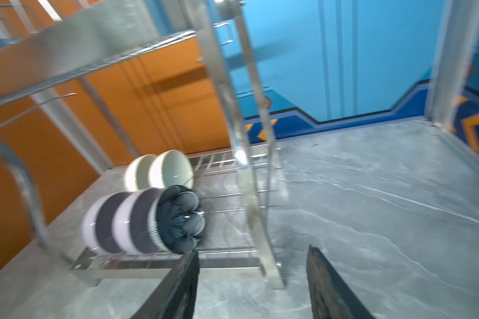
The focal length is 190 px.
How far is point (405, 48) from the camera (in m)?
0.467
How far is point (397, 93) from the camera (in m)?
0.525
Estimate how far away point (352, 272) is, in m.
0.287
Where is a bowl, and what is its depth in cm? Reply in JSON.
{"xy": [170, 171], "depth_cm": 50.5}
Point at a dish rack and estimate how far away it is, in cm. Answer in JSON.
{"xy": [165, 15], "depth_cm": 14.8}
